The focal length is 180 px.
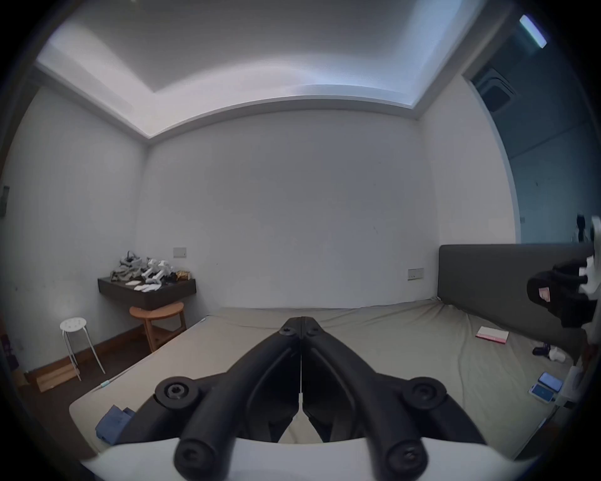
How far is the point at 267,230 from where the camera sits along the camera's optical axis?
1439 mm

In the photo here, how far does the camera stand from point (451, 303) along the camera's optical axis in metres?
1.072

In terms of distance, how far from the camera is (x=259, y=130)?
146.6 centimetres

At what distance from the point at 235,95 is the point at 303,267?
1.900m

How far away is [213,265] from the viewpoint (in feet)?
4.797

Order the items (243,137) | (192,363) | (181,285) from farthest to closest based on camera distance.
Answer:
(243,137) > (181,285) > (192,363)

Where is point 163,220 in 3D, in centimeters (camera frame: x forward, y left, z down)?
(150.3, 144.0, -22.0)

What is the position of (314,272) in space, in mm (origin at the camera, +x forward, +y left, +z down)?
(1408, -108, 249)

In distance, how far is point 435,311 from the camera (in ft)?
3.393

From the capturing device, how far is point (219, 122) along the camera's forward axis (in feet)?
4.916

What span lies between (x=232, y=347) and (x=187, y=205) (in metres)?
1.362

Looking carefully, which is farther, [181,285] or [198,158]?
[198,158]

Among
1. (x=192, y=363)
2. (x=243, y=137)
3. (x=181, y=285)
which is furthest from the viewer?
(x=243, y=137)

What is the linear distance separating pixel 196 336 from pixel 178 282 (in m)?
0.614

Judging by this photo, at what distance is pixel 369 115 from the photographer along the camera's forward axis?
55.49 inches

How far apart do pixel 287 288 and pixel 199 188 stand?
4.062 feet

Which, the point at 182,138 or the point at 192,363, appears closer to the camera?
the point at 192,363

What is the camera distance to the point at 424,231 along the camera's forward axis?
1.360 meters

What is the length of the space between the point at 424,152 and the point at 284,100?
146.7 cm

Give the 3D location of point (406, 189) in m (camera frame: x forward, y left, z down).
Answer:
(1.378, -0.951, -0.462)

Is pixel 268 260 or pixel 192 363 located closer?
pixel 192 363

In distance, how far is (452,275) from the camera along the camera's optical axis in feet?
3.617

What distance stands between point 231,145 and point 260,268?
120.1cm
